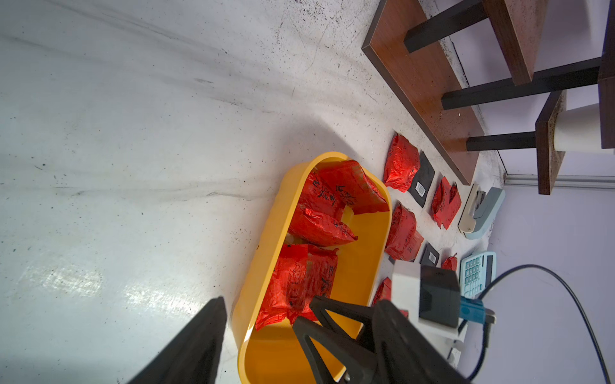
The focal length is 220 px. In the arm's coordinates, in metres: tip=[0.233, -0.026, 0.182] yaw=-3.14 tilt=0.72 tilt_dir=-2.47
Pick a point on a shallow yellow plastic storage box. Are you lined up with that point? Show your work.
Shallow yellow plastic storage box: pixel (272, 360)
Where the gripper would land if it went straight down: (214, 233)
Offset right in the image: about 0.056 m
Offset up in the image: about -0.144 m
Image right, in the arm's axes = (cos(yaw), sin(yaw)) = (cos(-3.14), sin(-3.14)) = (-1.000, -0.002)
Image up, in the arm's axes = (-sin(yaw), cos(yaw)) = (0.002, -1.000)
Move = offset right * image right + offset up * image up = 0.056 * (-1.000, -0.002) + (-0.144) * (0.002, -1.000) = (-0.056, 0.144) m
New position = tip + move = (0.233, -0.026) + (-0.056, 0.144) = (0.177, 0.118) m
Distance to move = sqrt((-0.056)^2 + 0.144^2) = 0.155 m
Lined up (within 0.02 m)? 0.155 >= 0.02, so no
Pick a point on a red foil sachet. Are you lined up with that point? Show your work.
Red foil sachet: pixel (402, 165)
Where the gripper would land if it went straight down: (214, 233)
Offset right in the image: about 0.304 m
Offset up in the image: about 0.076 m
Image right, in the arm's axes = (cos(yaw), sin(yaw)) = (cos(-3.14), sin(-3.14)) = (-1.000, -0.002)
Image up, in the arm's axes = (-sin(yaw), cos(yaw)) = (0.002, -1.000)
Move = offset right * image right + offset up * image up = 0.304 * (-1.000, -0.002) + 0.076 * (0.002, -1.000) = (-0.304, -0.077) m
New position = tip + move = (0.233, -0.026) + (-0.304, -0.077) = (-0.071, -0.103) m
Distance to move = sqrt((-0.304)^2 + (-0.077)^2) = 0.314 m
Lined up (within 0.02 m)? 0.314 >= 0.02, so no
